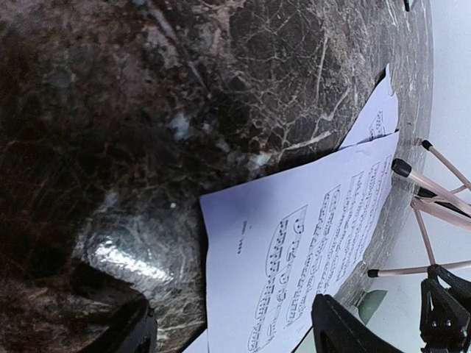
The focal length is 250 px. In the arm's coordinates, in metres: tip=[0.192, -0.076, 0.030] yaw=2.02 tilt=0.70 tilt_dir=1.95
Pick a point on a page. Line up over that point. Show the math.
Page: pixel (290, 232)
Spot straight below the gripper: (201, 278)
Error right in the picture: about 0.062 m
Error up in the picture: about -0.005 m (measured parallel to the ground, though from here the point appears above the landing spot)
Picture right, in the arm's axes = (cos(yaw), sin(yaw)) = (cos(2.02), sin(2.02)) = (-0.434, 0.901)
Picture up, in the arm's axes = (-sin(yaw), cos(yaw)) = (-0.901, -0.434)
Move = error right * picture right + error up * picture up = 0.062 * (-0.434, 0.901) + (-0.005) * (-0.901, -0.434) = (-0.022, 0.058) m
Target = tip + move = (0.192, -0.076) + (-0.022, 0.058) = (0.170, -0.018) m
Distance to move = sqrt((-0.022)^2 + 0.058^2) = 0.062 m
Lined up already (within 0.02 m)? 0.062 >= 0.02, so no
